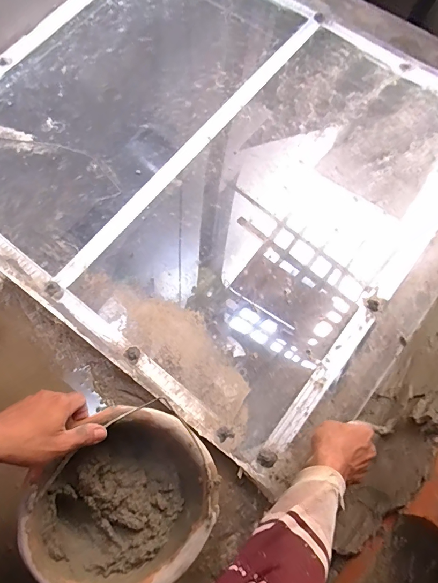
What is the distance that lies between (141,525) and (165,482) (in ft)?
0.225

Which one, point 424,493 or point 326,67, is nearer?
point 424,493

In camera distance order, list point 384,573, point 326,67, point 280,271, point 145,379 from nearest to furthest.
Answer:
1. point 384,573
2. point 145,379
3. point 280,271
4. point 326,67

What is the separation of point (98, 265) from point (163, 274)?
12.8 cm

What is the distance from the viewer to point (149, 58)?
971 mm

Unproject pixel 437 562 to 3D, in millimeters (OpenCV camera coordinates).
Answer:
(276, 353, 479)

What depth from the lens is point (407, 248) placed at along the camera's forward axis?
836mm

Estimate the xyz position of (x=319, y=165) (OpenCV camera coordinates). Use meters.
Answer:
(0.204, -0.258, 0.902)

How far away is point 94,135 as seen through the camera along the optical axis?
0.864 metres

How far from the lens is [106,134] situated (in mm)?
866

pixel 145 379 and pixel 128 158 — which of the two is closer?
pixel 145 379

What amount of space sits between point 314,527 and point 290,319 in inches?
16.00

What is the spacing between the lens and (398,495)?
52.6cm

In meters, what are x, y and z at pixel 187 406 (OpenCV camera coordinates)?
(-0.061, 0.210, 0.651)

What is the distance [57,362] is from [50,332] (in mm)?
62

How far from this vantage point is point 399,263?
0.822m

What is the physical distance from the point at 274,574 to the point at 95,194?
2.398 feet

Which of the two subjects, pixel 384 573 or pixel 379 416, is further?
pixel 379 416

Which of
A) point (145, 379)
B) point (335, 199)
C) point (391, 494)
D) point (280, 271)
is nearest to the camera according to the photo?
point (391, 494)

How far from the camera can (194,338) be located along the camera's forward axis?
0.710 meters

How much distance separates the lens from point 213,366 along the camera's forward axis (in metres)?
0.696

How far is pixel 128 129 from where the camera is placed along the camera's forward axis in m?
0.879

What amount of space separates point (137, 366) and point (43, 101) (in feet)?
2.104
